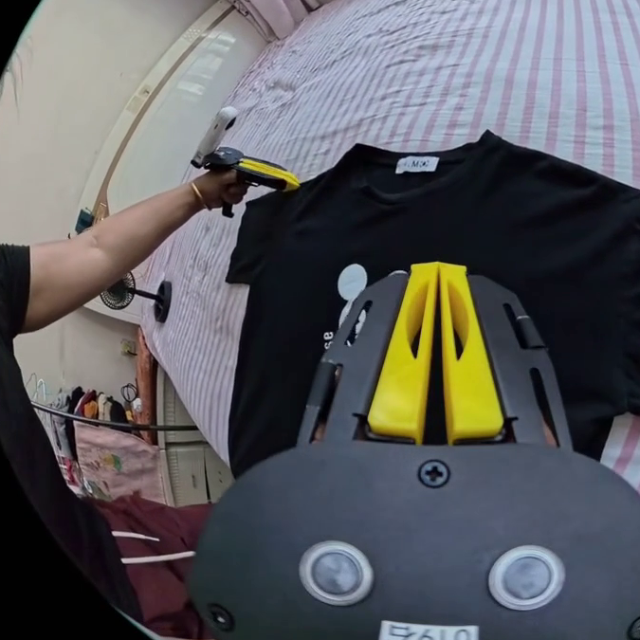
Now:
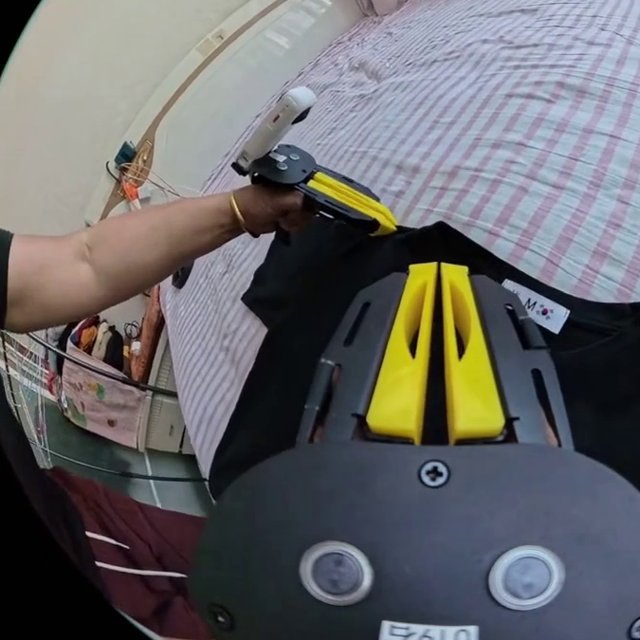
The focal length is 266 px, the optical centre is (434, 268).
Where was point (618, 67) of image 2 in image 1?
[461, 22]
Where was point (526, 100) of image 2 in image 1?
[399, 65]
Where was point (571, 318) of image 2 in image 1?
[441, 160]
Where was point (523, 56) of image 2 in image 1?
[396, 37]
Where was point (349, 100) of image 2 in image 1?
[273, 112]
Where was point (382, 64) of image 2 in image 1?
[293, 76]
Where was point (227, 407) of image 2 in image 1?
[230, 372]
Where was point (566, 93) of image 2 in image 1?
[425, 51]
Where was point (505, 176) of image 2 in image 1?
[390, 112]
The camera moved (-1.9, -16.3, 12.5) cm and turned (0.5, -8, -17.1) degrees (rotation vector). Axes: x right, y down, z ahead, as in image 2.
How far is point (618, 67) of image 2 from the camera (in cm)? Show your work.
Same point in image 1: (461, 22)
Lens distortion: too large to triangulate
Depth: about 28.5 cm
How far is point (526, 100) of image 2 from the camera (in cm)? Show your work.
Same point in image 1: (399, 65)
Lens distortion: too large to triangulate
Depth: about 33.4 cm
